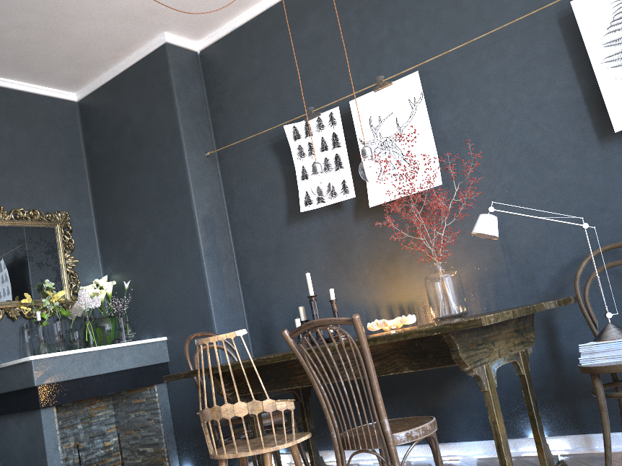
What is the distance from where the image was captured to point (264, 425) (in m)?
3.76

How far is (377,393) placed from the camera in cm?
208

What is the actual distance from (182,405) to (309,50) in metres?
2.48

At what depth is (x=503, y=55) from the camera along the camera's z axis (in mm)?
3309

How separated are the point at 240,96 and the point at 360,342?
276 centimetres

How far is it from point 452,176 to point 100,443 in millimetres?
3051

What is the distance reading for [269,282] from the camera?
4.23m

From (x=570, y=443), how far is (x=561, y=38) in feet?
6.37

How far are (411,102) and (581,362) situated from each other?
63.9 inches

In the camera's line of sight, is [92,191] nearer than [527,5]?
No

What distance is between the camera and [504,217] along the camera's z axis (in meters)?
3.29

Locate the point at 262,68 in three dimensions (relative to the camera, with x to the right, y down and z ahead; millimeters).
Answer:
(-326, -1101, 4294)

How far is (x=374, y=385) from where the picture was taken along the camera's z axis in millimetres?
2083

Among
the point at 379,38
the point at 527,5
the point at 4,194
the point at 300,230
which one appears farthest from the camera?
the point at 4,194

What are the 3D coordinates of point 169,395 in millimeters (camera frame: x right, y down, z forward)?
(-977, 1121, 4363)

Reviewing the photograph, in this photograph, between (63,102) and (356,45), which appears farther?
(63,102)

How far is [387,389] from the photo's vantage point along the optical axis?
3.68 m

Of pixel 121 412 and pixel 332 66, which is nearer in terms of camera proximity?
pixel 332 66

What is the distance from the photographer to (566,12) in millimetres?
3126

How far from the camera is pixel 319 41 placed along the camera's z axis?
158 inches

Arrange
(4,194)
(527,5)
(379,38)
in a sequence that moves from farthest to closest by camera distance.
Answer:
(4,194)
(379,38)
(527,5)

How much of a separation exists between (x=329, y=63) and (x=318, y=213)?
92 centimetres

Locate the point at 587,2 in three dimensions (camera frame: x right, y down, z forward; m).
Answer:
(1.26, -1.05, 2.98)
